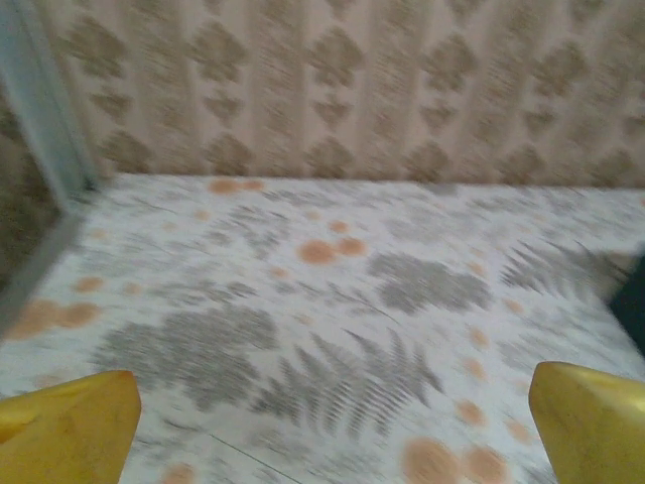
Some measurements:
(1) What's the length of the vector from pixel (100, 19) to pixel (90, 351), in centimetres?
Solution: 36.8 centimetres
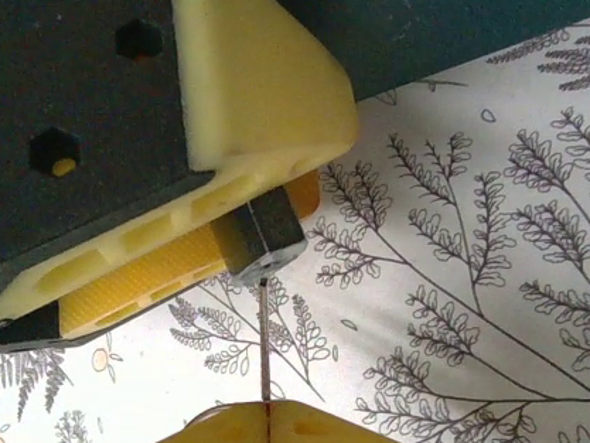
(2) What's the length of the vector from pixel (132, 254) to pixel (443, 201), in centimetres?
Solution: 8.1 centimetres
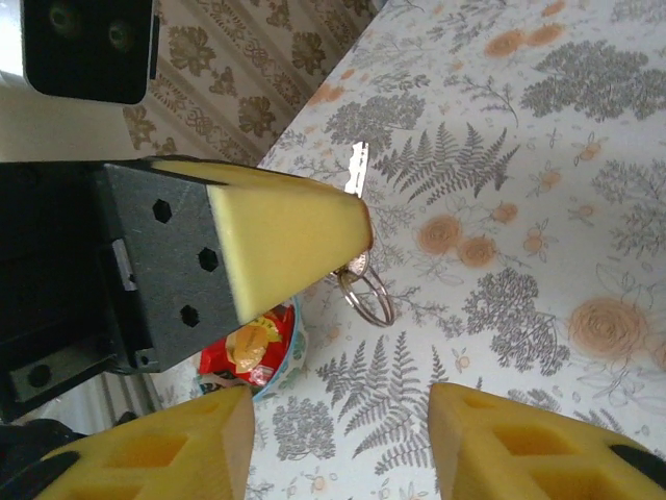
(3) What's the length of the vector from pixel (424, 194) to pixel (385, 21), in centimetres?
Solution: 37.1 centimetres
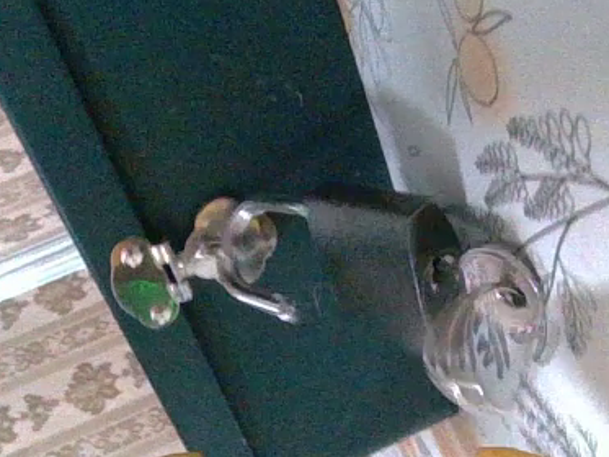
(4) What's the length of the vector from pixel (281, 62) to pixel (136, 53), in centimetres?
Solution: 3.1 centimetres
